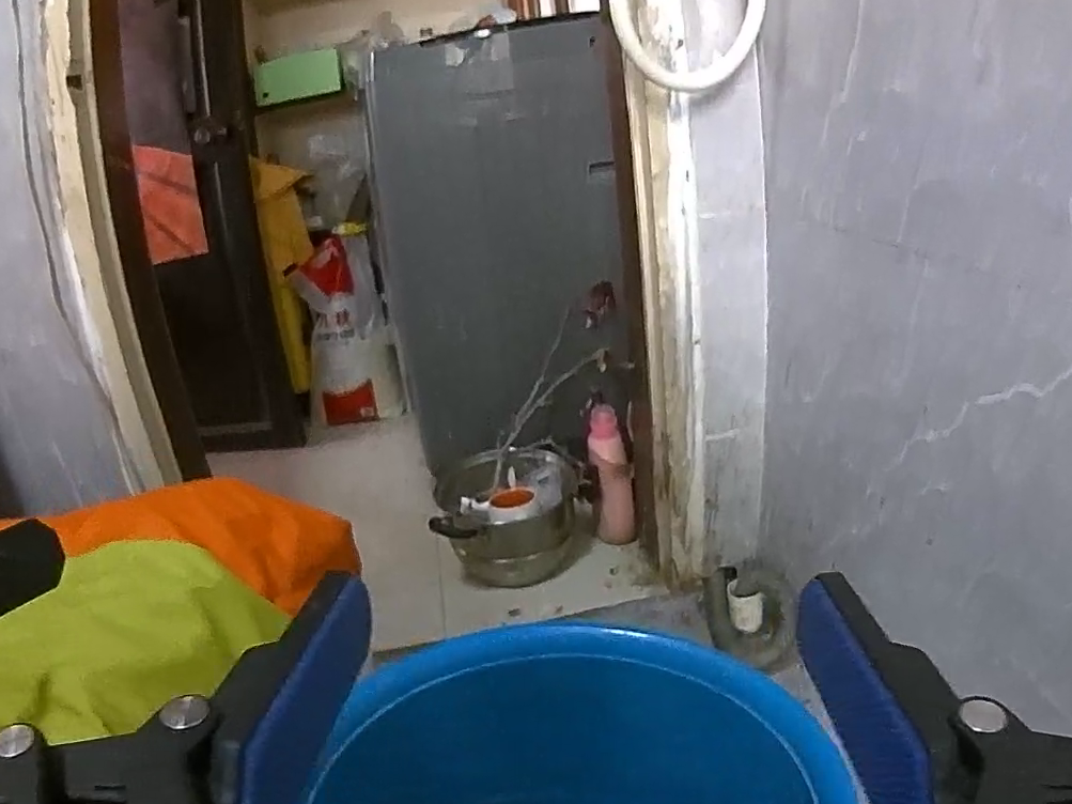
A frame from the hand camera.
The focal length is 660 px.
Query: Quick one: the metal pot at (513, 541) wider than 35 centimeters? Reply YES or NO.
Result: NO
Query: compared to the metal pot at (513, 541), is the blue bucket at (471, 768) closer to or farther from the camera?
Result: closer
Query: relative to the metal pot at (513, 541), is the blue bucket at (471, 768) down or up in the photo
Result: down
